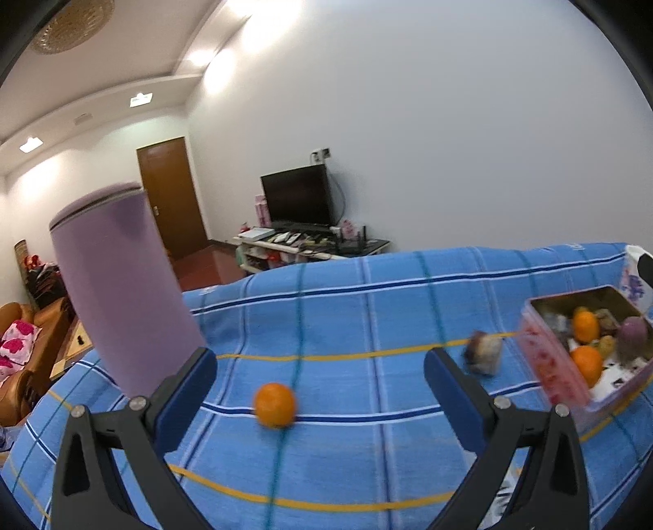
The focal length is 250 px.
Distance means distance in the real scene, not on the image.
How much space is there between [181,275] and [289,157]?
87.96 inches

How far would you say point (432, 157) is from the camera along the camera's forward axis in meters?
1.12

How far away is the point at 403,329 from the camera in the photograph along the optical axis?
25.9cm

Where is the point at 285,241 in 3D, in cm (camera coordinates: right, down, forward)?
(-26.0, -29.1, 189.1)

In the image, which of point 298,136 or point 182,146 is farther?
point 182,146

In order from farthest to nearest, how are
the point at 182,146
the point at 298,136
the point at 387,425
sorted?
the point at 182,146
the point at 298,136
the point at 387,425

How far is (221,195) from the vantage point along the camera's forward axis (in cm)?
317.0

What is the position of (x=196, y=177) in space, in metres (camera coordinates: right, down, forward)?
(-2.113, -1.761, 3.682)

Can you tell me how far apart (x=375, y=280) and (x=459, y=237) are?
1.18 m

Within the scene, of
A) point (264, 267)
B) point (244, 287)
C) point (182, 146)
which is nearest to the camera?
point (244, 287)

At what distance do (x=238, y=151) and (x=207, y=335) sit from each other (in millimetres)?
2694

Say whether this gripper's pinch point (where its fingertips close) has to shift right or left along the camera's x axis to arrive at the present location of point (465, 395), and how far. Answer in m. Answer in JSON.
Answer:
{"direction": "right", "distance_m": 0.050}

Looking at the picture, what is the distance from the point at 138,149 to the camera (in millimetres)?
2894

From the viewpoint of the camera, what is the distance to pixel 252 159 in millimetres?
2314

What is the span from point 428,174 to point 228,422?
1.40 metres

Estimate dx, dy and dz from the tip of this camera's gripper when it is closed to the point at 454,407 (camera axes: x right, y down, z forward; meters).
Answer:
(0.050, 0.013, -0.057)

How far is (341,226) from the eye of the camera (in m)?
1.70

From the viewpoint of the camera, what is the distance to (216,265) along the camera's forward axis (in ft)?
10.41

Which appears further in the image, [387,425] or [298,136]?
[298,136]

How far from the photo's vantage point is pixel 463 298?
10.21 inches

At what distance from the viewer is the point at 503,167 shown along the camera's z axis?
863 millimetres

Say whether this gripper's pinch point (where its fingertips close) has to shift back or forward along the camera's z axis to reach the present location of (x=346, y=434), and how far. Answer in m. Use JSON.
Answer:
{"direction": "forward", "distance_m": 0.039}

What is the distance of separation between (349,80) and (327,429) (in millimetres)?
1744

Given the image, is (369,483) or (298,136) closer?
(369,483)

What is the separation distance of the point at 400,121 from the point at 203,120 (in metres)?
3.03

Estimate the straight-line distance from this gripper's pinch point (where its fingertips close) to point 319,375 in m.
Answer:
0.12

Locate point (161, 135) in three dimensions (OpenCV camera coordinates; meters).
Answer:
(-2.682, -2.439, 3.103)
